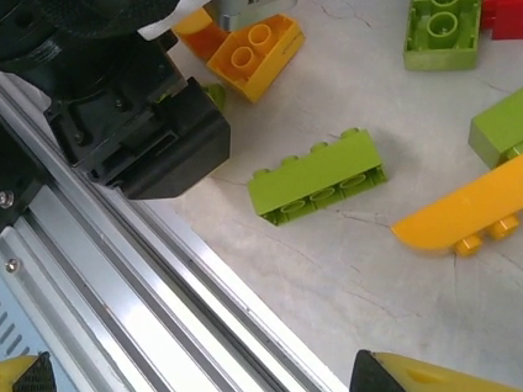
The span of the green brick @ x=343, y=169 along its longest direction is 6.3 centimetres.
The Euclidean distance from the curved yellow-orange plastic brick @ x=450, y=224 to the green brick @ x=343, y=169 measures 5.1 centimetres.
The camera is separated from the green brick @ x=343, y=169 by 22.6 centimetres.
